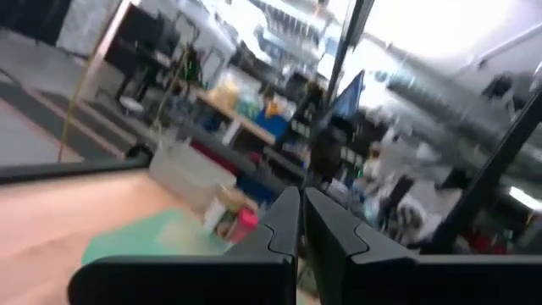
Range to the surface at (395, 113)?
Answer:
333.3 centimetres.
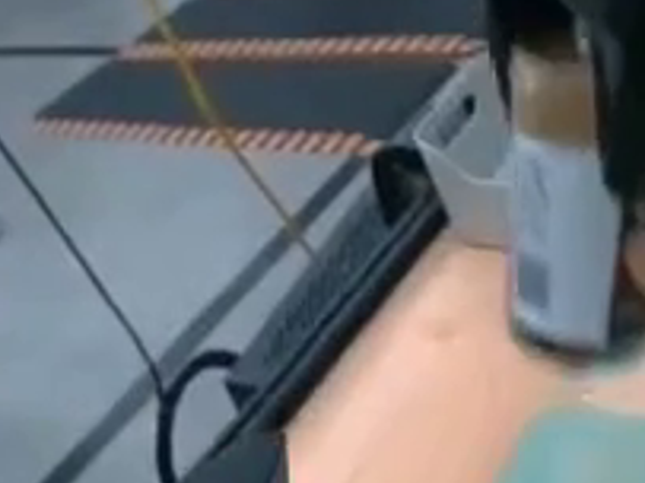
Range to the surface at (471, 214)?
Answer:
68.5 centimetres.
